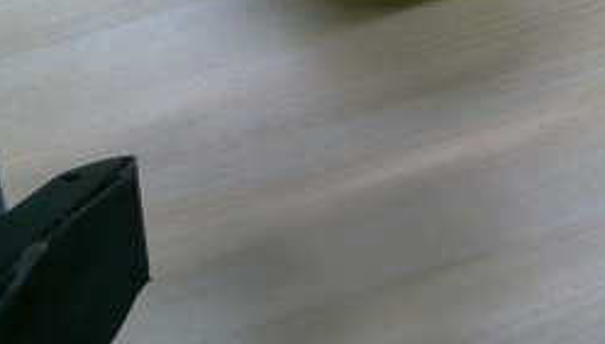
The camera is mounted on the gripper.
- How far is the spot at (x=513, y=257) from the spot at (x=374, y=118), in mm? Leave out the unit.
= 49
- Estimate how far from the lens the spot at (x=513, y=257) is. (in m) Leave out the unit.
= 0.128
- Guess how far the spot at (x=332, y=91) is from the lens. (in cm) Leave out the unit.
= 13.5
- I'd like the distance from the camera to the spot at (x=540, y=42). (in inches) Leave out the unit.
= 5.2
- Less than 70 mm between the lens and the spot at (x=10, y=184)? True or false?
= false
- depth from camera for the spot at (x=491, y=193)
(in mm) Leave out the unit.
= 130
